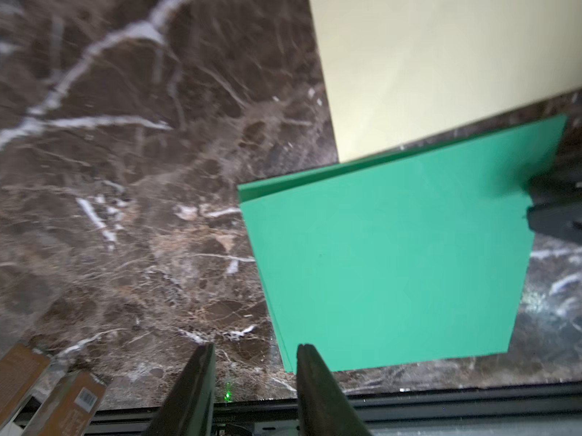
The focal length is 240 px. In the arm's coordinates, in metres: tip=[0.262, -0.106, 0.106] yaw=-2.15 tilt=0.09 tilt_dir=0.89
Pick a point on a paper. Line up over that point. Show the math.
Paper: pixel (428, 65)
Spot straight below the gripper: (265, 231)
Offset right in the picture ≈ 0.083 m
Offset up in the picture ≈ 0.097 m
Picture right, in the arm's axes = (cos(yaw), sin(yaw)) = (cos(-2.15), sin(-2.15)) = (-0.547, -0.837)
Picture up, in the arm's axes = (-sin(yaw), cos(yaw)) = (0.837, -0.547)
Move = offset right × picture right + offset up × picture up = 0.083 × (-0.547, -0.837) + 0.097 × (0.837, -0.547) = (0.036, -0.123) m
Target = tip + move = (0.262, -0.106) + (0.036, -0.123) = (0.298, -0.229) m
Distance to move = √(0.036² + (-0.123)²) = 0.128 m
Lined up before the move (within 0.02 m)? 0.128 ≥ 0.02, so no
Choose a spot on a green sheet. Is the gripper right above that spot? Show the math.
Green sheet: pixel (392, 241)
Spot straight below the gripper: (265, 231)
Offset right in the picture ≈ 0.090 m
Offset up in the picture ≈ -0.004 m
Picture right, in the arm's axes = (cos(yaw), sin(yaw)) = (cos(-2.15), sin(-2.15)) = (-0.547, -0.837)
Picture up, in the arm's axes = (-sin(yaw), cos(yaw)) = (0.837, -0.547)
Move = offset right × picture right + offset up × picture up = 0.090 × (-0.547, -0.837) + (-0.004) × (0.837, -0.547) = (-0.053, -0.073) m
Target = tip + move = (0.262, -0.106) + (-0.053, -0.073) = (0.209, -0.179) m
Distance to move = √((-0.053)² + (-0.073)²) = 0.090 m
Lined up (within 0.02 m)? 0.090 ≥ 0.02, so no
